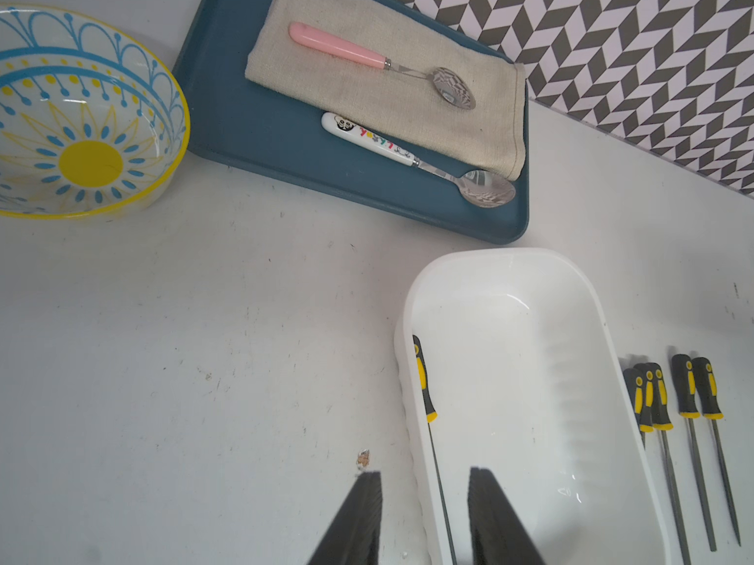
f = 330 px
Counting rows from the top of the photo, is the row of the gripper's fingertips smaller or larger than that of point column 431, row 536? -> The row number is smaller for the gripper's fingertips.
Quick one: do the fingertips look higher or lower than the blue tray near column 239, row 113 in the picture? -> The fingertips are lower in the picture.
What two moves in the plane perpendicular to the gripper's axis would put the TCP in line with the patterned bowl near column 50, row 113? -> Shift 240 mm to the left and 86 mm up.
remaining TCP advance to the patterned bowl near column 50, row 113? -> 188 mm or so.
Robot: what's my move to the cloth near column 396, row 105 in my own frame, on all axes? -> 4 mm to the left, 92 mm up and 300 mm forward.
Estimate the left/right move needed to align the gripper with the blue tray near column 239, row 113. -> About 137 mm to the left, I think.
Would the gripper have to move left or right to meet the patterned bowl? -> Left, no doubt.
